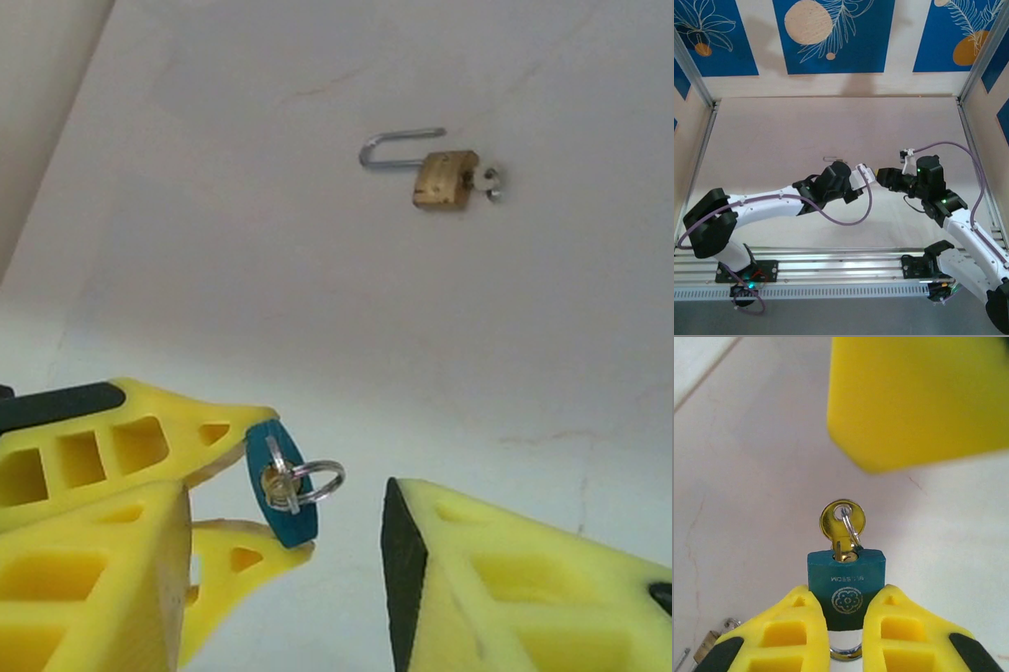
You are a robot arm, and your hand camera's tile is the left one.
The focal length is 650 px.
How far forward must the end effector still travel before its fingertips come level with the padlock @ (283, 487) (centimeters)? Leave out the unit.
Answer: 2.5
